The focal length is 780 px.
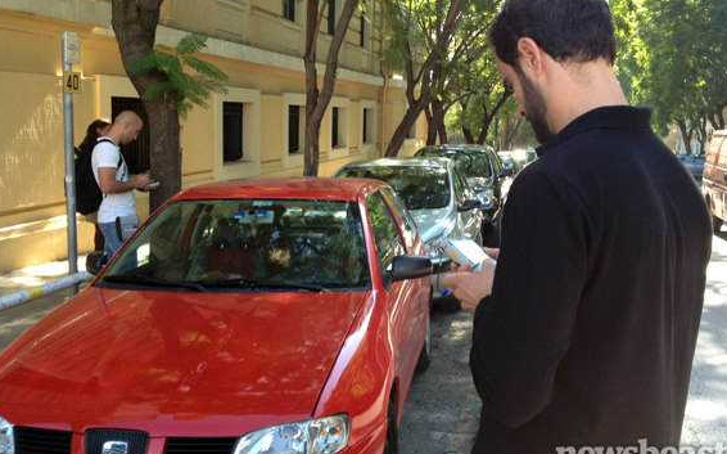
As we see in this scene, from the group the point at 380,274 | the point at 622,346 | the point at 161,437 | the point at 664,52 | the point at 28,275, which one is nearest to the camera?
the point at 622,346

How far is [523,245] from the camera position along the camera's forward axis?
1.38 meters

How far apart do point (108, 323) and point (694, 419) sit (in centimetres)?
381

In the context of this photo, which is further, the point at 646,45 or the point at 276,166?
the point at 646,45

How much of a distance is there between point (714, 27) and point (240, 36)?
68.1 ft

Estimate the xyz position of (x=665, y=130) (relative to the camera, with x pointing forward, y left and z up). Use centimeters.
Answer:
(4767, -1856, 591)

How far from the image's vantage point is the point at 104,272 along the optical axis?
446cm

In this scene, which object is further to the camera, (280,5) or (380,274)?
(280,5)

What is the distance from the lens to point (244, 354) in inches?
132

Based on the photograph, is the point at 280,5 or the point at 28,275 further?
the point at 280,5

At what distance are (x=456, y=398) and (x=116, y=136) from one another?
11.9 ft

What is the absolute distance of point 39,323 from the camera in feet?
12.9

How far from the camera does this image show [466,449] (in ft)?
15.1

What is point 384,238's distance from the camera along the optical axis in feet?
16.5

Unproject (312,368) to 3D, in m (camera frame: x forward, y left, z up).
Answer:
(3.25, 0.21, -0.59)

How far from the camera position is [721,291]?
9.69 m

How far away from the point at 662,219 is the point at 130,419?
2187 mm

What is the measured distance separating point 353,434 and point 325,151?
18.6 m

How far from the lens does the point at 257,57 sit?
15.2 metres

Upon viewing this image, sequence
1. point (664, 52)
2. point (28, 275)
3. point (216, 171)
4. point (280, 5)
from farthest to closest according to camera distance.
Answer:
point (664, 52), point (280, 5), point (216, 171), point (28, 275)

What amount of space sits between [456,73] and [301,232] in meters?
15.1

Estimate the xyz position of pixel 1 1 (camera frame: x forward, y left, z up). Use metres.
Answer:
(8.60, 3.99, 2.48)

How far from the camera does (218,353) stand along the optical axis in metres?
3.37
